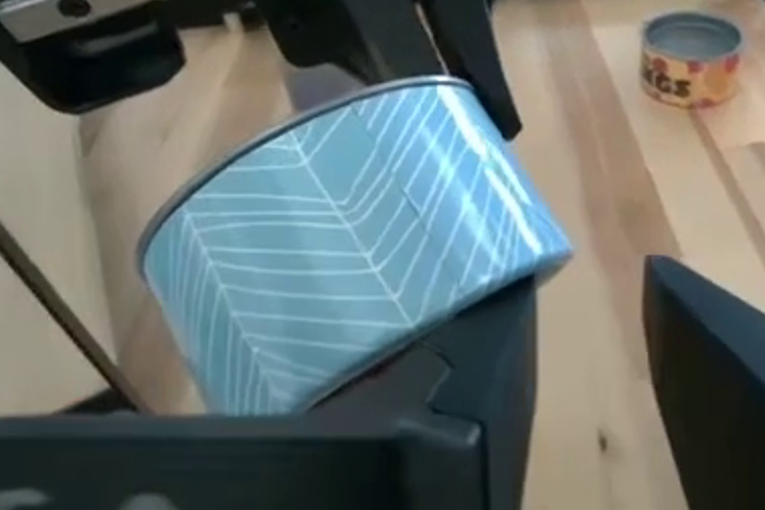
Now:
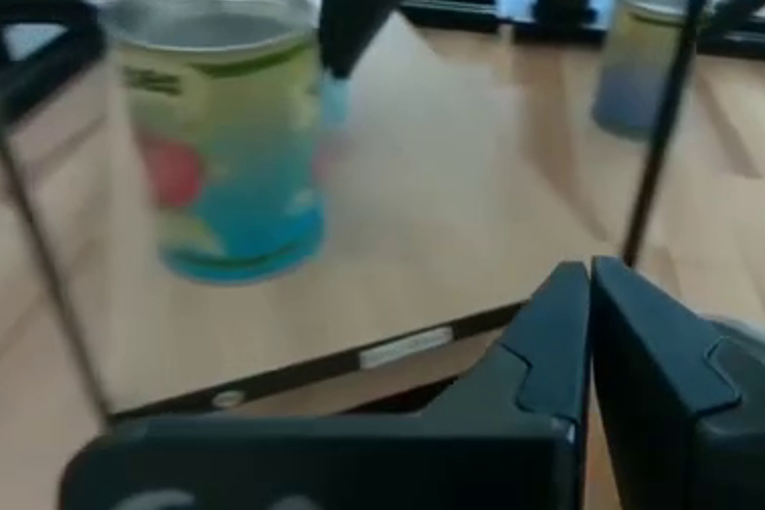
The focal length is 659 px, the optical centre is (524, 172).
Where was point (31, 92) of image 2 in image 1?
out of view
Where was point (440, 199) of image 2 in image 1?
out of view
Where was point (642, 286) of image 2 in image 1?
on the gripper
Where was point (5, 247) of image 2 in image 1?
out of view
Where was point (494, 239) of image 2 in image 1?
out of view
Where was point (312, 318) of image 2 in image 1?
out of view
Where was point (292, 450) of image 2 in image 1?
on the gripper
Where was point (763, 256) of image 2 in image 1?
hidden
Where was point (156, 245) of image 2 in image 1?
out of view
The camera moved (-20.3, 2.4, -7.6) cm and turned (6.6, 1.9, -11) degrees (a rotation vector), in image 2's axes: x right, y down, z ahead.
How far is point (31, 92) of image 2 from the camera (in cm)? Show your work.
Same point in image 1: out of view, so can't triangulate
Depth ~ 41.8 cm
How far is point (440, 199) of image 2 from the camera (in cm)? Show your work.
Same point in image 1: out of view, so can't triangulate
Depth ~ 31.6 cm
